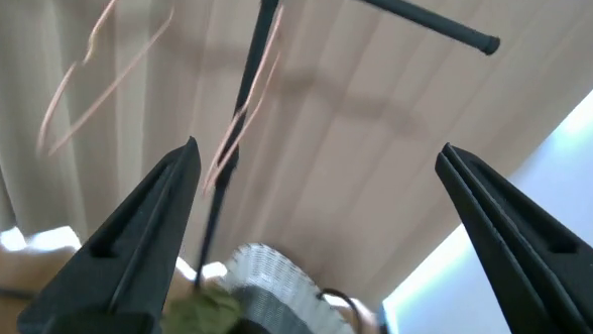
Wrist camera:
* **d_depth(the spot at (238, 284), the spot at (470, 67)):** 157 mm
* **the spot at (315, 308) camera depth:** 799 mm
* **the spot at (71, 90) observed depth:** 751 mm
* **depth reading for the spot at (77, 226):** 1075 mm
